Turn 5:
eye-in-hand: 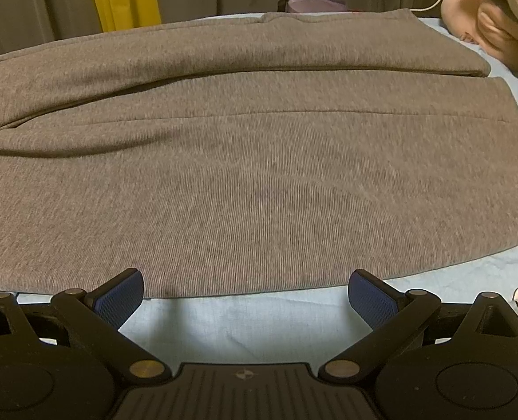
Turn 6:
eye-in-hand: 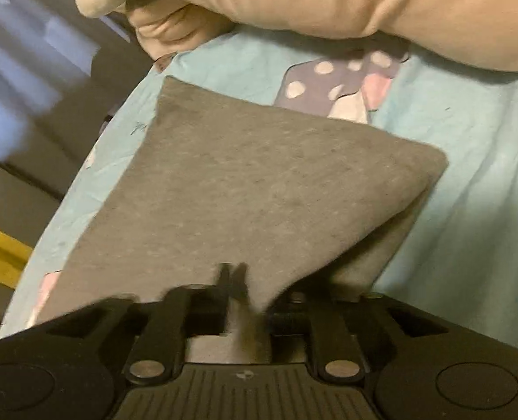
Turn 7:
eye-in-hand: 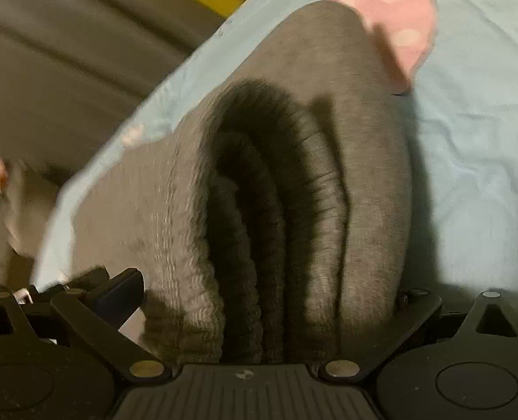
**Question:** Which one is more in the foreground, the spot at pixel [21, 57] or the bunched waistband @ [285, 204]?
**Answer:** The bunched waistband @ [285, 204].

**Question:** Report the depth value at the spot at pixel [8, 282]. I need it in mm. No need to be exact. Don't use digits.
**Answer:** One thousand three hundred sixty-three millimetres.

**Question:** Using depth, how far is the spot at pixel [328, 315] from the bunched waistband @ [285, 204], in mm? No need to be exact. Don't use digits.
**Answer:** Forty-one millimetres.

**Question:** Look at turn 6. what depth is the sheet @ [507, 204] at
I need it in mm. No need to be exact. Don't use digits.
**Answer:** One hundred twenty millimetres.

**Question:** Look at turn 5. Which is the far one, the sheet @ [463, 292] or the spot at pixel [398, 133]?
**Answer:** The spot at pixel [398, 133].

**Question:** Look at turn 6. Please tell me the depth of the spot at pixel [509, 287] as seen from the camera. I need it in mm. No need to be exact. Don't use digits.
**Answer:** One hundred four millimetres.

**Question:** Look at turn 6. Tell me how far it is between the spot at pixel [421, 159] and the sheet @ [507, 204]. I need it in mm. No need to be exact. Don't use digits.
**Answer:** Fifty millimetres.

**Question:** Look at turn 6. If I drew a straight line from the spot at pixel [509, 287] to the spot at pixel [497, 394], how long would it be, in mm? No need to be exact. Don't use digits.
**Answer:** Eighty-four millimetres.

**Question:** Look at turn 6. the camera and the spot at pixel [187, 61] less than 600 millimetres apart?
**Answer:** Yes.

